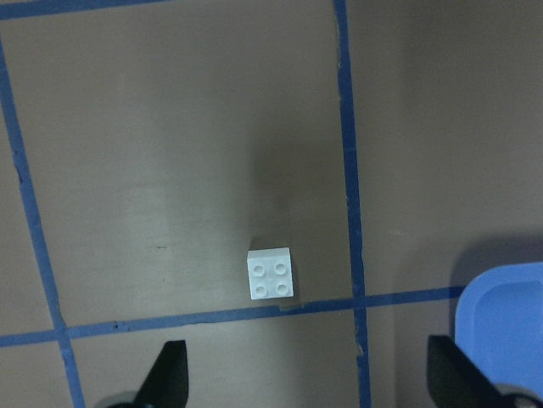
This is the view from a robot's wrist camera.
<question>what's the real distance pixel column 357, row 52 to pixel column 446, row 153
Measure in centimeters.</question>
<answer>9.9</answer>
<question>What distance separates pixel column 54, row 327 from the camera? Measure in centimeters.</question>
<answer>31.7</answer>
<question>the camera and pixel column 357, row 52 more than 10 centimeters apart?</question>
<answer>yes</answer>
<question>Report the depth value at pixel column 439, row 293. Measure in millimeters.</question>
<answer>315</answer>
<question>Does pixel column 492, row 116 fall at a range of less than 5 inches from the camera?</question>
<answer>no</answer>
